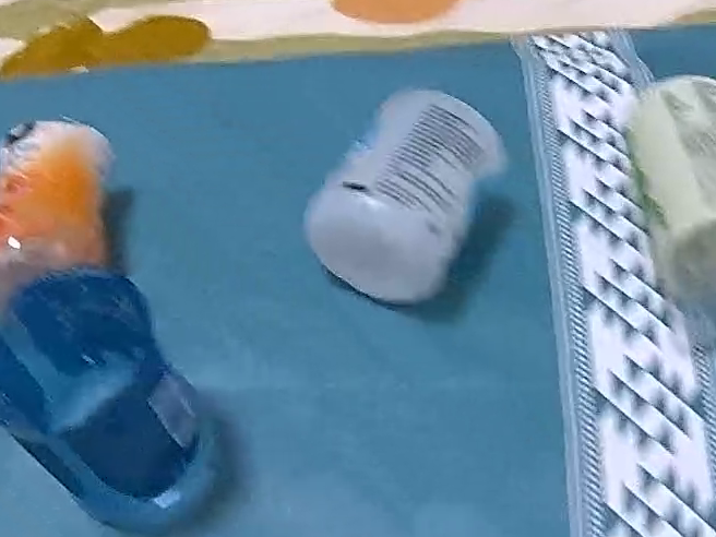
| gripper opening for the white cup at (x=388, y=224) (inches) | 2 |
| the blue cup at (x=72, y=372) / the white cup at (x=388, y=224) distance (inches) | 5 |
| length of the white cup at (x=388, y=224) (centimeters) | 9 |
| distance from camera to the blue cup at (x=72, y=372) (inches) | 11 |
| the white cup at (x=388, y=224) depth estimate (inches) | 12 |
